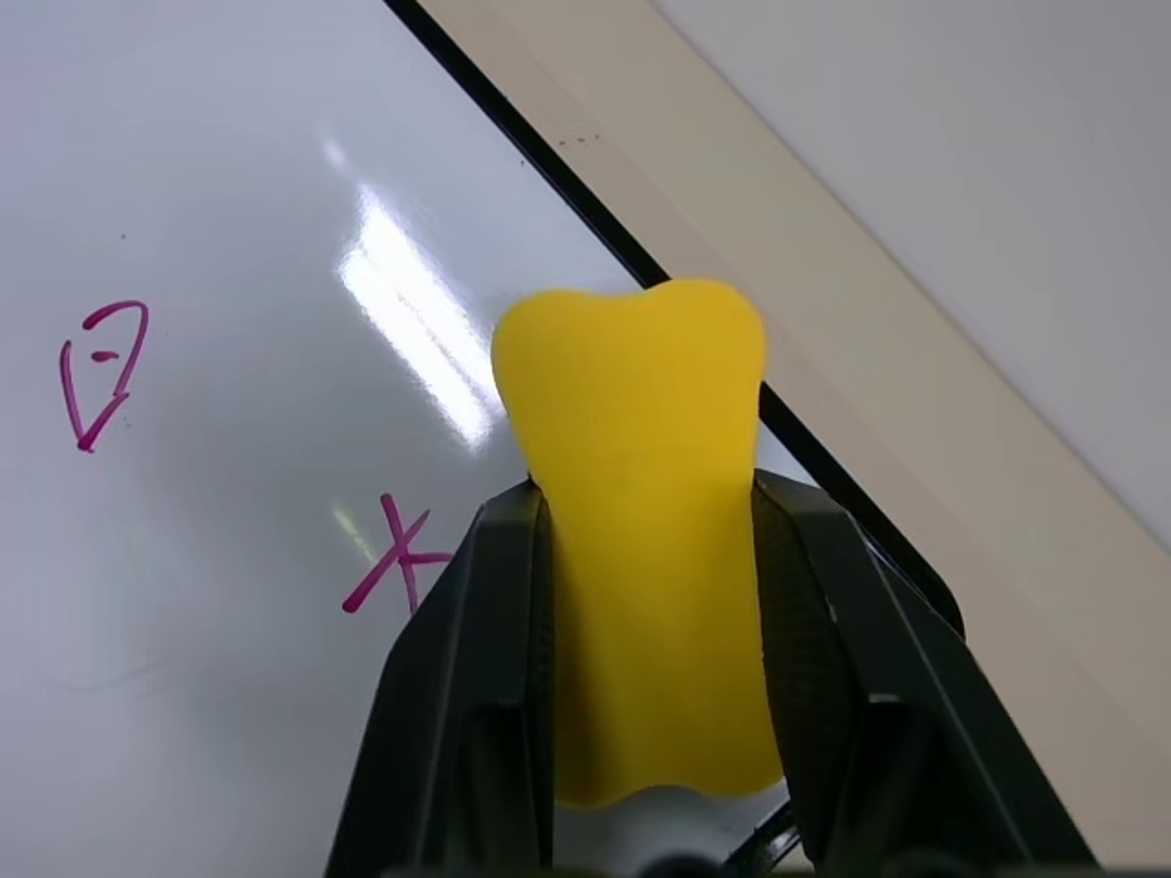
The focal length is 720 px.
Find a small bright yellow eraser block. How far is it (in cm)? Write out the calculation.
Location: (628, 392)
Opposite edges: (624, 297), (663, 784)
Apparent size = sqrt((663 - 624)^2 + (784 - 297)^2) = 489 px
Physical size: about 6.3 cm
Distance = focal length * physical size / apparent size = 720 * 6.3 / 489 = 9.3 cm
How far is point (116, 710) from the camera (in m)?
0.112
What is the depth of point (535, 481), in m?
0.096
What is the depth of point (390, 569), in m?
0.118
